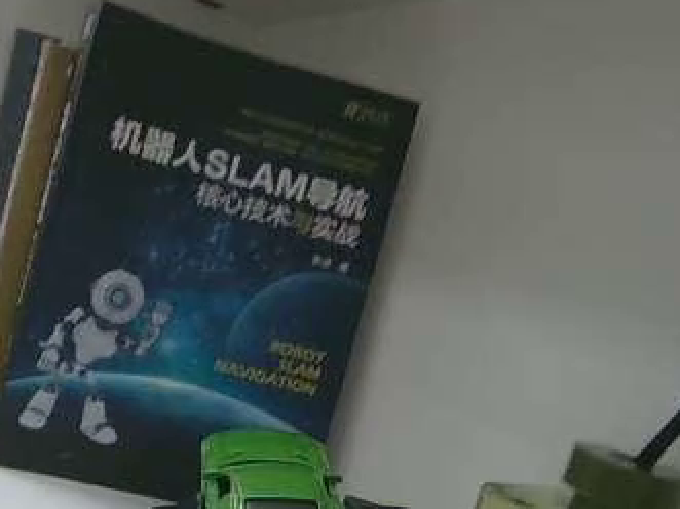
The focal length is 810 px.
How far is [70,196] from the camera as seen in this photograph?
0.402 m

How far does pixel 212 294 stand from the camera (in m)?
0.418

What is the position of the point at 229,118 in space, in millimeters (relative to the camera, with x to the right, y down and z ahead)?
(-57, -69, 413)

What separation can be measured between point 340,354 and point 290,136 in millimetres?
115

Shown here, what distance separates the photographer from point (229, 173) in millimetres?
415

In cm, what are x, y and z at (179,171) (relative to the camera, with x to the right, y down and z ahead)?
(-8.2, -4.2, 41.4)

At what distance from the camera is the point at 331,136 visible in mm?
417

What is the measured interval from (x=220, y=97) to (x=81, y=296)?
0.124 m

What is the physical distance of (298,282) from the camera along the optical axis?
0.423 meters

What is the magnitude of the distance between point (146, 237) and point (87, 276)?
0.037 m

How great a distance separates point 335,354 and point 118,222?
0.132 m

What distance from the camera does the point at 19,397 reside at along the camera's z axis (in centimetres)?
40.1

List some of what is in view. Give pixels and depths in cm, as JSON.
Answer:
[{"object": "dark book", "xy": [208, 265], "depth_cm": 41.7}]

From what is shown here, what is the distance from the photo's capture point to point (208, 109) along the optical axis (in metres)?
0.412

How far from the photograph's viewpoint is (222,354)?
0.420 m
